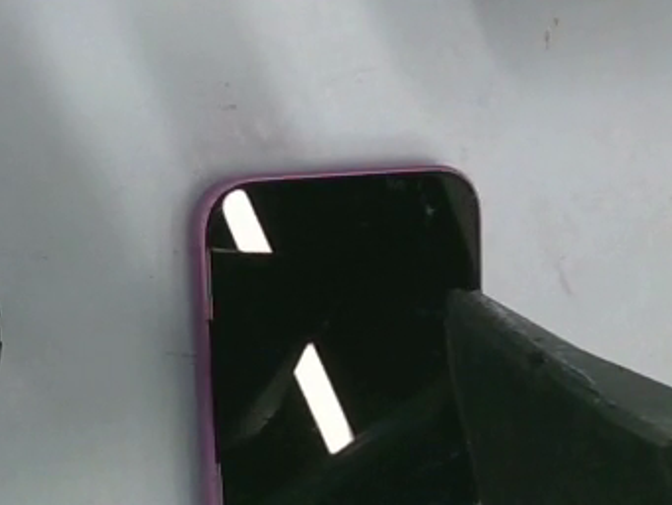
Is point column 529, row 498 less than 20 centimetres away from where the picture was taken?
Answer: yes
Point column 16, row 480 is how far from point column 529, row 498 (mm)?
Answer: roughly 97 millimetres
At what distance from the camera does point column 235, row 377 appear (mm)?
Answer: roughly 163 millimetres
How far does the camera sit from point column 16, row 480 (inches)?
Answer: roughly 5.8 inches
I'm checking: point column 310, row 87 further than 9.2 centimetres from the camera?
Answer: yes
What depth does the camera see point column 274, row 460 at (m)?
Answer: roughly 0.169 metres
